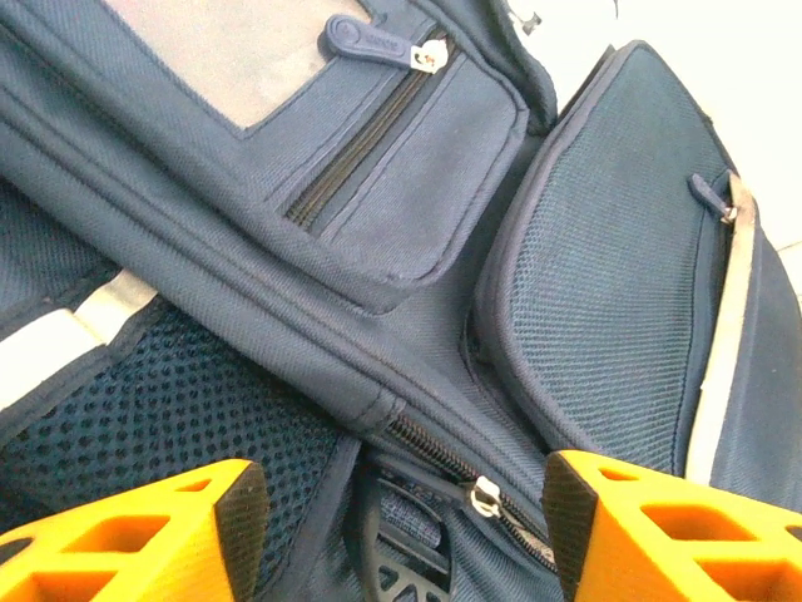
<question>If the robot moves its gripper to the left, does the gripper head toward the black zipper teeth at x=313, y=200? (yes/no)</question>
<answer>yes</answer>
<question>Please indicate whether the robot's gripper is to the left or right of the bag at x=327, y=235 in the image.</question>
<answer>right</answer>
